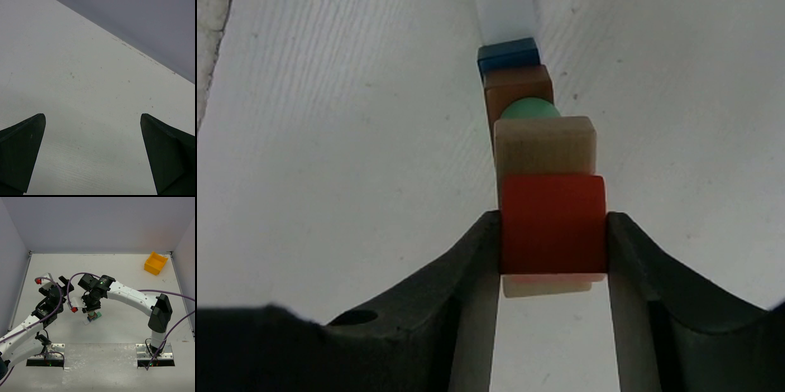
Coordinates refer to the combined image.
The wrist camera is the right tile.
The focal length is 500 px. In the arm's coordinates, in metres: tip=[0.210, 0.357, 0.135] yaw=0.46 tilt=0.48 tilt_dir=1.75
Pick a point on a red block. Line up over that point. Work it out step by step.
Red block: at (552, 205)
Spot straight below the gripper: (557, 209)
Error right in the picture ~ -0.002 m
Error up in the picture ~ 0.004 m
Picture right, in the arm's axes = (cos(yaw), sin(yaw)) = (cos(0.46), sin(0.46)) = (0.896, 0.444)
Picture up, in the arm's axes = (-sin(yaw), cos(yaw)) = (-0.444, 0.896)
Move = error right * picture right + error up * picture up = -0.002 * (0.896, 0.444) + 0.004 * (-0.444, 0.896) = (-0.004, 0.003) m
Target = tip + move = (0.210, 0.357) + (-0.004, 0.003) = (0.206, 0.360) m
Length of the move = sqrt((-0.004)**2 + 0.003**2) = 0.005 m
Already lined up (within 0.02 m)? 0.005 < 0.02, so yes
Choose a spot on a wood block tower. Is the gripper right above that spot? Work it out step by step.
Wood block tower: at (522, 91)
Spot straight below the gripper: (557, 209)
Error right in the picture ~ -0.005 m
Error up in the picture ~ 0.012 m
Picture right, in the arm's axes = (cos(yaw), sin(yaw)) = (cos(0.46), sin(0.46)) = (0.896, 0.444)
Picture up, in the arm's axes = (-sin(yaw), cos(yaw)) = (-0.444, 0.896)
Move = error right * picture right + error up * picture up = -0.005 * (0.896, 0.444) + 0.012 * (-0.444, 0.896) = (-0.010, 0.009) m
Target = tip + move = (0.210, 0.357) + (-0.010, 0.009) = (0.200, 0.366) m
Length of the move = sqrt((-0.010)**2 + 0.009**2) = 0.013 m
Lined up (within 0.02 m)? 0.013 < 0.02, so yes
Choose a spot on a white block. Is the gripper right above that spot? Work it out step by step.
White block: at (504, 5)
Spot straight below the gripper: (557, 209)
Error right in the picture ~ -0.010 m
Error up in the picture ~ 0.039 m
Picture right, in the arm's axes = (cos(yaw), sin(yaw)) = (cos(0.46), sin(0.46)) = (0.896, 0.444)
Picture up, in the arm's axes = (-sin(yaw), cos(yaw)) = (-0.444, 0.896)
Move = error right * picture right + error up * picture up = -0.010 * (0.896, 0.444) + 0.039 * (-0.444, 0.896) = (-0.026, 0.031) m
Target = tip + move = (0.210, 0.357) + (-0.026, 0.031) = (0.184, 0.388) m
Length of the move = sqrt((-0.026)**2 + 0.031**2) = 0.040 m
Lined up (within 0.02 m)? 0.040 >= 0.02, so no
